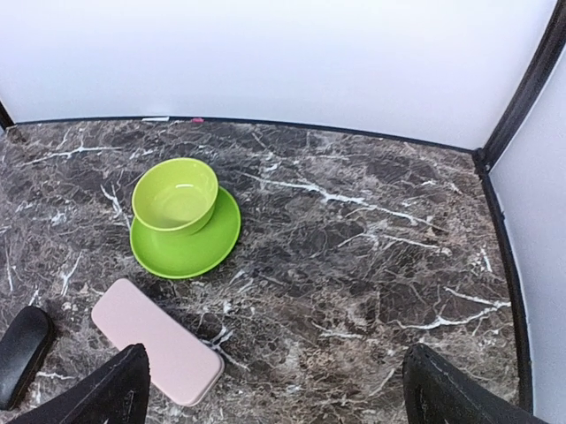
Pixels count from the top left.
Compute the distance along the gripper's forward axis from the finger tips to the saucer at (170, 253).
roughly 0.250 meters
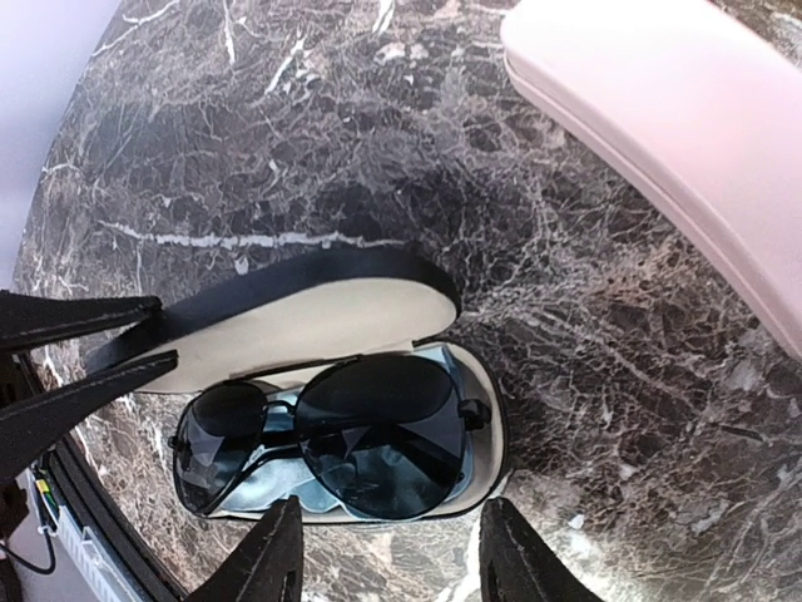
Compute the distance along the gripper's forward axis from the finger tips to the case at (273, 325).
roughly 0.039 meters
